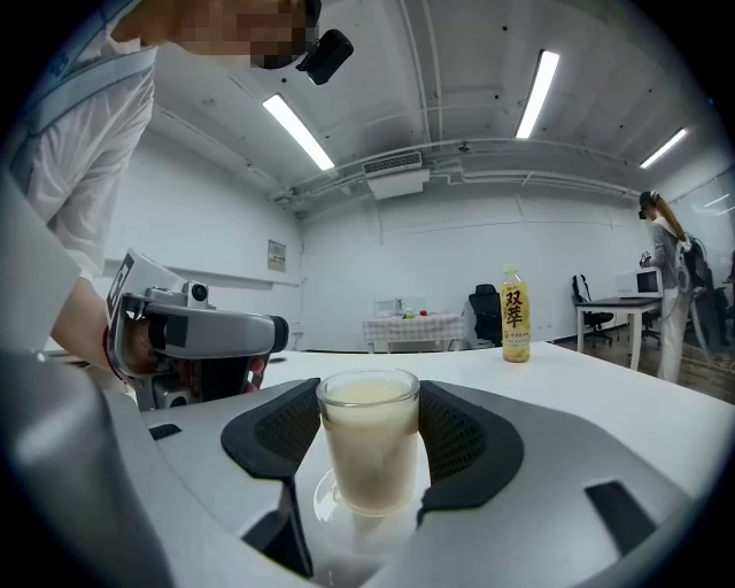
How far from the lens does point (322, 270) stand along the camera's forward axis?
3.379 metres

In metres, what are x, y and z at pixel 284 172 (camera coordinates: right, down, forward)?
(-1.447, -2.086, 2.453)

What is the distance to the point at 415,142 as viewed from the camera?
219.0 cm

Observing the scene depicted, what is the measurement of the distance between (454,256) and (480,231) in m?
0.651

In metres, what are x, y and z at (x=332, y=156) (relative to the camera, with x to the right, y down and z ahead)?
(-0.598, -2.275, 2.401)

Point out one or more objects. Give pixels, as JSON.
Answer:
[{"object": "clear glass dish", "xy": [322, 498]}]

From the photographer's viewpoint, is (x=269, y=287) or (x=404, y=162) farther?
(x=269, y=287)

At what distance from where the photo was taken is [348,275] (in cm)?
319.1

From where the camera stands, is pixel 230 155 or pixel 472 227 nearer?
pixel 230 155

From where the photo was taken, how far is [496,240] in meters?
2.432

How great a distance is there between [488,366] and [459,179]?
3.066 m

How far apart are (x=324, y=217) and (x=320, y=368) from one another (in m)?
3.613

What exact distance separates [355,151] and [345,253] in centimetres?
179.3

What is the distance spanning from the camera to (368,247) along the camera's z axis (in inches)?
121.98

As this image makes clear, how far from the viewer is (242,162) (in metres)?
1.778

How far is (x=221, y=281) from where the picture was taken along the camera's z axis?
2.007 metres

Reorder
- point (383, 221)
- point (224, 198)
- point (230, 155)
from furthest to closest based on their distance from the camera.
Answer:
point (383, 221)
point (224, 198)
point (230, 155)

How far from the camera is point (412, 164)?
2.117 meters
